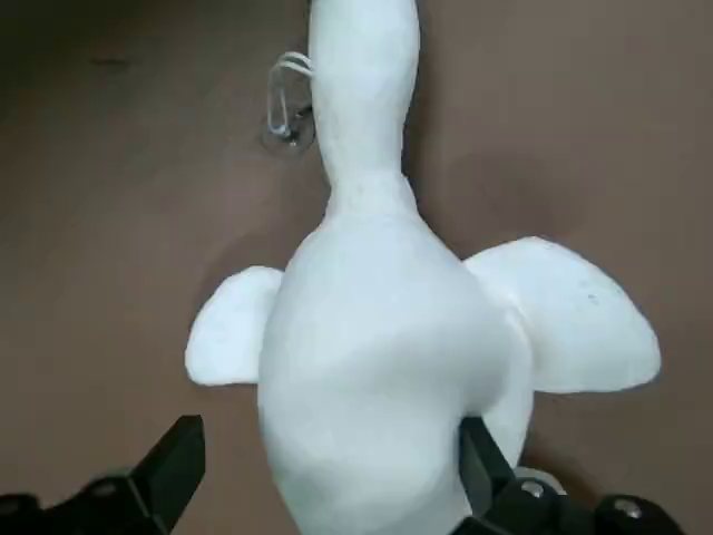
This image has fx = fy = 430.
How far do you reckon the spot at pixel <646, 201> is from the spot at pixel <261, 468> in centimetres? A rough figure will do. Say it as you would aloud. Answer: twenty-four centimetres
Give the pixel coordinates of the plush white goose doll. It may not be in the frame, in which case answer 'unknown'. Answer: <379, 334>
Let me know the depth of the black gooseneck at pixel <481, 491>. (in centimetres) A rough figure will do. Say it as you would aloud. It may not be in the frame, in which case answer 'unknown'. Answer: unknown
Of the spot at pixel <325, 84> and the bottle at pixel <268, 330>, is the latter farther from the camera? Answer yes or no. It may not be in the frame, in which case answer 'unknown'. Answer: unknown
